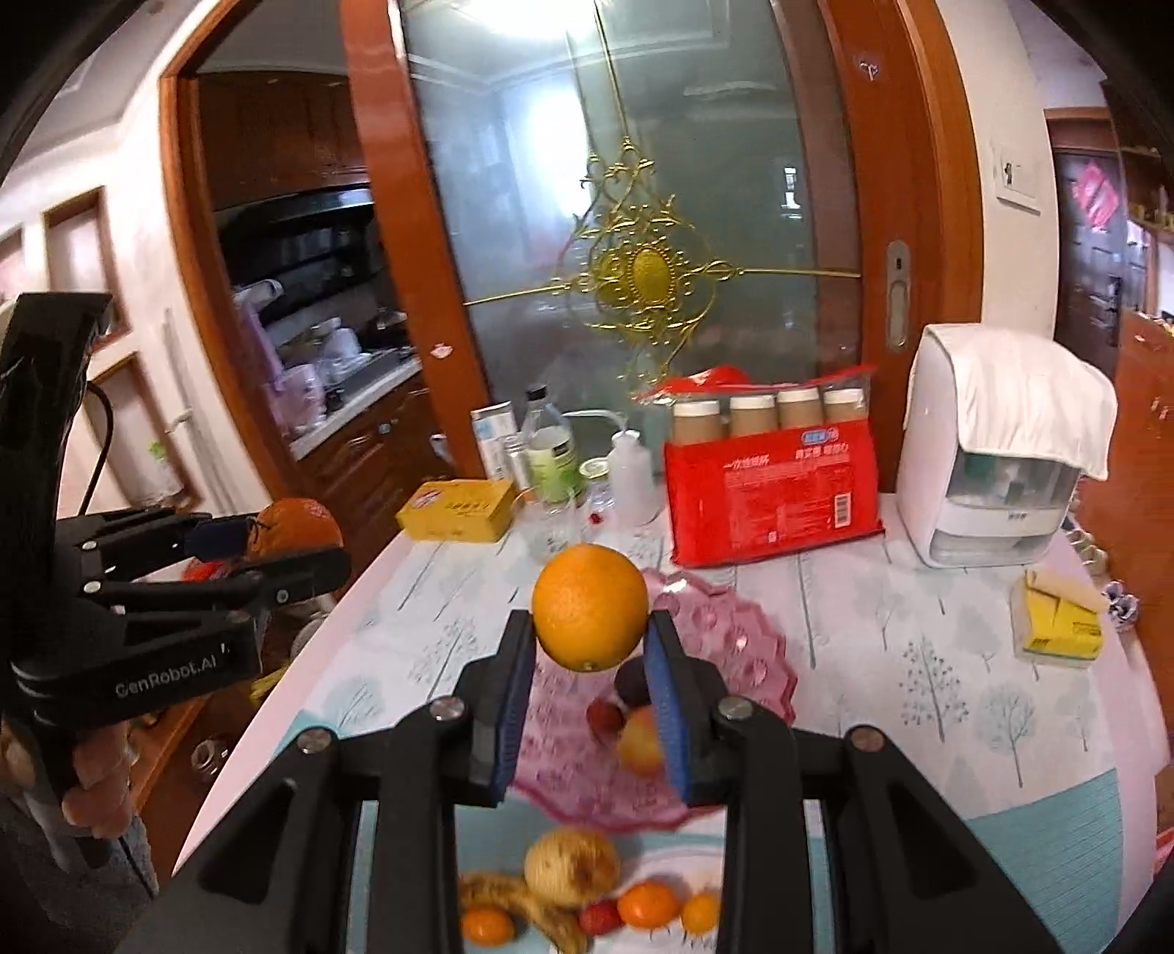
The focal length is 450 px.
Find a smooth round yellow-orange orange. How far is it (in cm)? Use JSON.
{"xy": [588, 604], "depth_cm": 10.7}
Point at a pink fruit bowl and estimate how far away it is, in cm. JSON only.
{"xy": [569, 773], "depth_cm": 33.7}
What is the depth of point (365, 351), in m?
1.728
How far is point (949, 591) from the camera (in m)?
0.421
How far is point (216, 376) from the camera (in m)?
0.890
